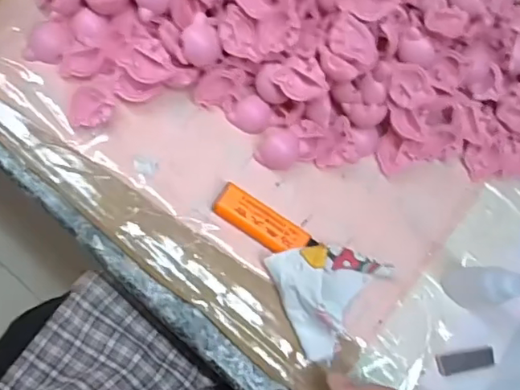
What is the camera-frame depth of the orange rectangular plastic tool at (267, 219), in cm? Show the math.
Edges: (221, 191), (305, 247)
Real span across the view ≈ 7.1 cm
Span in pixels = √((305 - 221)² + (247 - 191)²) = 101 px
Focal length ≈ 550 px
Depth = focal length × real span / span in pixels = 550 × 7.1 / 101 = 38.7 cm
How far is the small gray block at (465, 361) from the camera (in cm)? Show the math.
Edges: (436, 367), (494, 355)
Real span across the view ≈ 4.2 cm
Span in pixels = √((494 - 436)² + (367 - 355)²) = 59 px
Depth = focal length × real span / span in pixels = 550 × 4.2 / 59 = 39.2 cm
